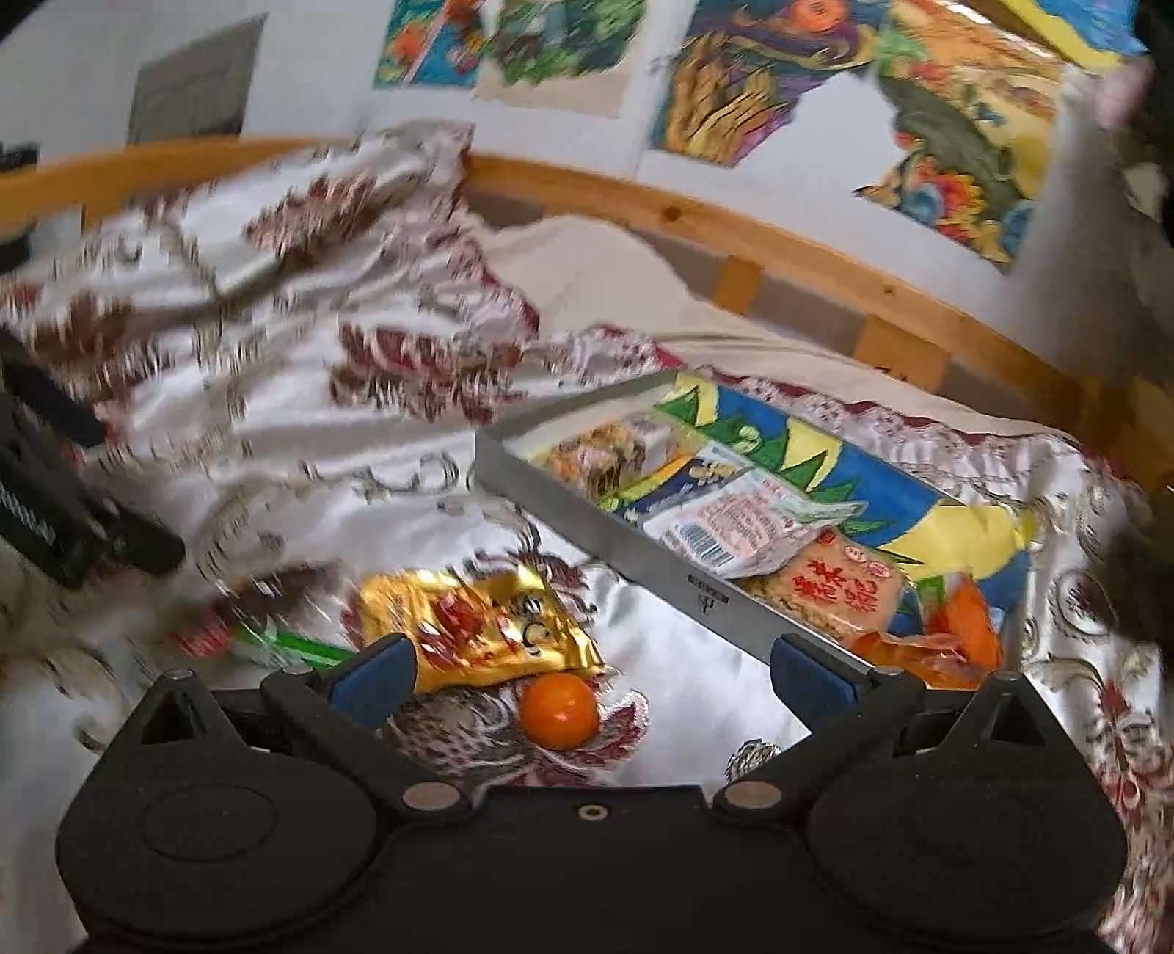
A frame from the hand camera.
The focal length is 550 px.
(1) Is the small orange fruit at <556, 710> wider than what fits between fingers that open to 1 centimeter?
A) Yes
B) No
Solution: A
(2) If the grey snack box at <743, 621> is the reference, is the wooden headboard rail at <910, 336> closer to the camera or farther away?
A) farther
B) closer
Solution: A
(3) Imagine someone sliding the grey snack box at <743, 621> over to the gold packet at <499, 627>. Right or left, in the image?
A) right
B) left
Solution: B
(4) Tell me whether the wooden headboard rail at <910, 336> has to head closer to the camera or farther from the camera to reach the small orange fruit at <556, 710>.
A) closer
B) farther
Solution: A
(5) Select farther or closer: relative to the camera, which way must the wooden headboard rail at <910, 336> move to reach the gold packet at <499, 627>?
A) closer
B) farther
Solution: A
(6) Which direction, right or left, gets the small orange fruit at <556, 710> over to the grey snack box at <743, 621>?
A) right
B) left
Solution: A
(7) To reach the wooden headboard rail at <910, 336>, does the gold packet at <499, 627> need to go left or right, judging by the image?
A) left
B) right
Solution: B
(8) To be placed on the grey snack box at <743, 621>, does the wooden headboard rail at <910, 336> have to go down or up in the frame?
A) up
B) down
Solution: B
